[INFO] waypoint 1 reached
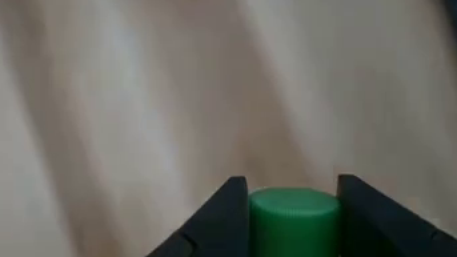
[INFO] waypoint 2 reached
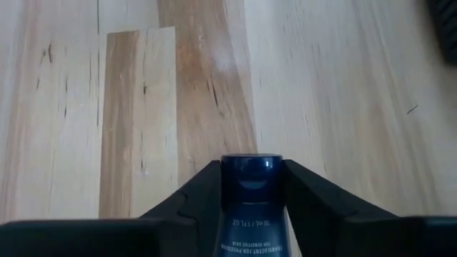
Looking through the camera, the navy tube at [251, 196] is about 91mm away.
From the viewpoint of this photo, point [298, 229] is 86mm away.
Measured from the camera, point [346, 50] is 129mm away.
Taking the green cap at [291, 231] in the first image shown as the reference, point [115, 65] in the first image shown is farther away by 68mm.
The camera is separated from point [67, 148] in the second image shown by 128mm.
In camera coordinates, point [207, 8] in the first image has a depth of 155mm.
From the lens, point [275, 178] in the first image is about 149mm away.
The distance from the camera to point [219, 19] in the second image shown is 139mm.
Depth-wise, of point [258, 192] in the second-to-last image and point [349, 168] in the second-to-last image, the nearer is point [258, 192] in the second-to-last image.
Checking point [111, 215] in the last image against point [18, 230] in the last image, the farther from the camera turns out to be point [111, 215] in the last image.
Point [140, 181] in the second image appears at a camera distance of 122mm.
